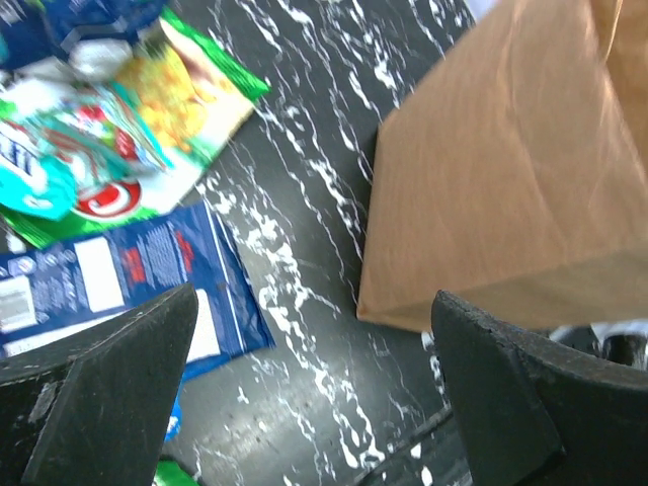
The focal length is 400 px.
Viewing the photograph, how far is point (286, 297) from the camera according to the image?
1.384 ft

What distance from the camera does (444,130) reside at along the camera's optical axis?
36.2 centimetres

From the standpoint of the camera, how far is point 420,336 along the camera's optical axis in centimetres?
46.4

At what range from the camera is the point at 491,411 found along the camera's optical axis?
9.6cm

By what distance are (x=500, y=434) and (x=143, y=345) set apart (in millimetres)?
91

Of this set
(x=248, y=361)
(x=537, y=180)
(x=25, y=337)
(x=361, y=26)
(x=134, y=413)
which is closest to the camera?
(x=134, y=413)

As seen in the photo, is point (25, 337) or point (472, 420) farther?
point (25, 337)

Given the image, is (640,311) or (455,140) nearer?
(640,311)

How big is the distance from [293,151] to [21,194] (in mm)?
270

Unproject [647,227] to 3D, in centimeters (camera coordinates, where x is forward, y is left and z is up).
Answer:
(19.0, -16.0, 0.9)

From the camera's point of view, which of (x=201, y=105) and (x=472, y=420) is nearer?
(x=472, y=420)

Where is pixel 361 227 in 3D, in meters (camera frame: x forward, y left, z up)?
(0.476, -0.054, 0.022)

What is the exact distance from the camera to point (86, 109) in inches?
13.03

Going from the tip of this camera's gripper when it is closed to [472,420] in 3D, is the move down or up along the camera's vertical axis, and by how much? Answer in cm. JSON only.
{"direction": "down", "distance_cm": 2.9}

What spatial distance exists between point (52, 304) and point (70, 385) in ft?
0.991

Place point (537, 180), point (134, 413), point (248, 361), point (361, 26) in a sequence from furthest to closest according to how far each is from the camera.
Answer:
1. point (361, 26)
2. point (248, 361)
3. point (537, 180)
4. point (134, 413)

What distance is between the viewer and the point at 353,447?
405mm

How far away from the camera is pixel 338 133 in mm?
501

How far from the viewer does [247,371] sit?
1.276 feet

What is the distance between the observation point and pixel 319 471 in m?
0.387

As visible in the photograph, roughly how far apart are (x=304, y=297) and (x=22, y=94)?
340 millimetres

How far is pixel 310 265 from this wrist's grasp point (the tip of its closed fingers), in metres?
0.291

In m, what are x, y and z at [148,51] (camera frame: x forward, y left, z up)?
(0.410, 0.176, 0.203)

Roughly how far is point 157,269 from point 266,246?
12.1cm

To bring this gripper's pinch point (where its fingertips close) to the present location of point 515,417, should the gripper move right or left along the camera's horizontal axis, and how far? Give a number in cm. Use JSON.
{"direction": "right", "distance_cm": 4.5}

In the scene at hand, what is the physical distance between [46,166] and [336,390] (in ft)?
1.112

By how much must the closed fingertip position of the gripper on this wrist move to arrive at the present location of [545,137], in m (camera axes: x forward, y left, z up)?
(0.105, -0.149, 0.089)
